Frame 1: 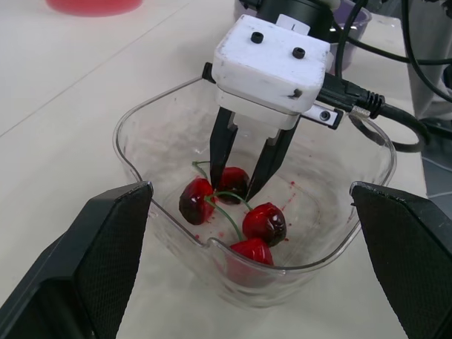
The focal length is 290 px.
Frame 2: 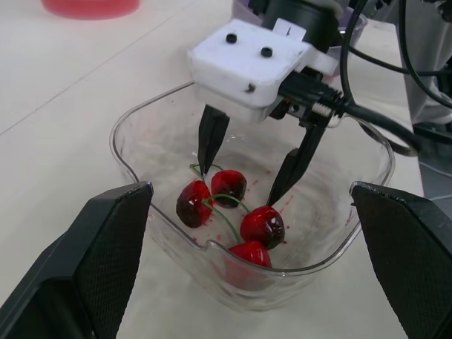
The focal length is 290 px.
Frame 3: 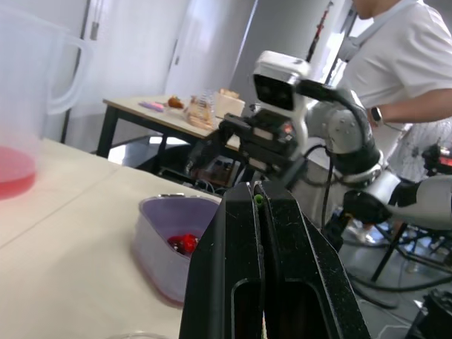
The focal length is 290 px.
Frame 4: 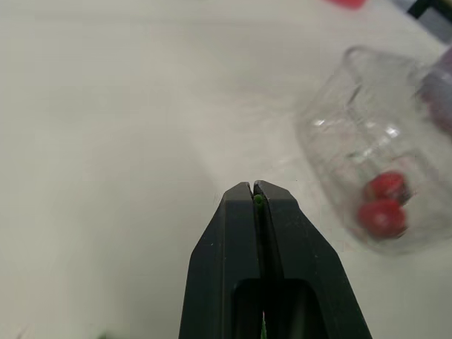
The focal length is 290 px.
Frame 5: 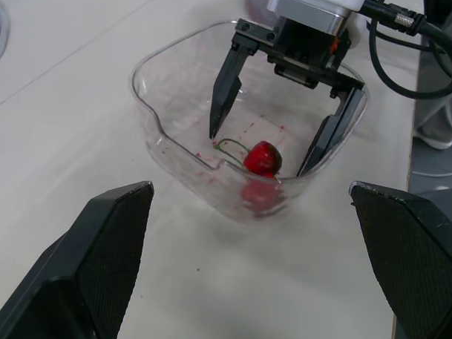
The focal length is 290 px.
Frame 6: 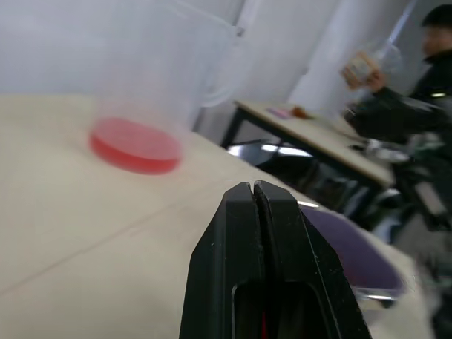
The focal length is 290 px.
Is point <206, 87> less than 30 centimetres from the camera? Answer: No
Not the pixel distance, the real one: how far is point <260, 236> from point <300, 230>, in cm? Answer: 0.9 centimetres
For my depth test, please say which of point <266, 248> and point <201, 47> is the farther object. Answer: Point <201, 47>
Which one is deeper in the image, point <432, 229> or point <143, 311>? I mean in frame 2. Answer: Point <143, 311>
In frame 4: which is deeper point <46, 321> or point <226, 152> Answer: Point <226, 152>
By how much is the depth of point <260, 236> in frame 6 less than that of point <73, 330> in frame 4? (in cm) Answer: 5.4 centimetres
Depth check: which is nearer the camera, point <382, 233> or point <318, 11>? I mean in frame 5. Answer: Point <382, 233>
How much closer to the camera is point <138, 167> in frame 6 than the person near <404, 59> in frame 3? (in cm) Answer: 41.2 centimetres
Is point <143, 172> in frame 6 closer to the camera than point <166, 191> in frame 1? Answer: No
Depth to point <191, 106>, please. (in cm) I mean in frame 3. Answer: 139.0 centimetres
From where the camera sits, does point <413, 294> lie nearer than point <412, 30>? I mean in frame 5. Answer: Yes
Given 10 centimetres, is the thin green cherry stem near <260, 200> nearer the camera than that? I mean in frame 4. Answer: Yes
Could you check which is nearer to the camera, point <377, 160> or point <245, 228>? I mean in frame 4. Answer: Point <245, 228>
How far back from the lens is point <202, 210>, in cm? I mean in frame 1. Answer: 20.7 centimetres
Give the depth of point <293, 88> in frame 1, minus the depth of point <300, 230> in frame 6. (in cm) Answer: 4.5 centimetres
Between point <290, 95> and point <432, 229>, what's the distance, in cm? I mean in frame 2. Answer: 9.0 centimetres
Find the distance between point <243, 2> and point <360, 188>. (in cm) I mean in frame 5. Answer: 43.7 centimetres
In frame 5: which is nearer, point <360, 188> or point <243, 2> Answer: Point <360, 188>
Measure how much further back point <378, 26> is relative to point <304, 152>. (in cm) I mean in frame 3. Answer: 62.6 centimetres
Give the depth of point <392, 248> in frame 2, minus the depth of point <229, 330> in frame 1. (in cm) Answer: -9.6 centimetres
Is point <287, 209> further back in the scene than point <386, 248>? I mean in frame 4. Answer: No
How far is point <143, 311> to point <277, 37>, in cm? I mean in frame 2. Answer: 17.0 centimetres
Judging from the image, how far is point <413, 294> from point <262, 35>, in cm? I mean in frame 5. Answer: 19.6 centimetres
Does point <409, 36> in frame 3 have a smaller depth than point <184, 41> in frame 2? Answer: No
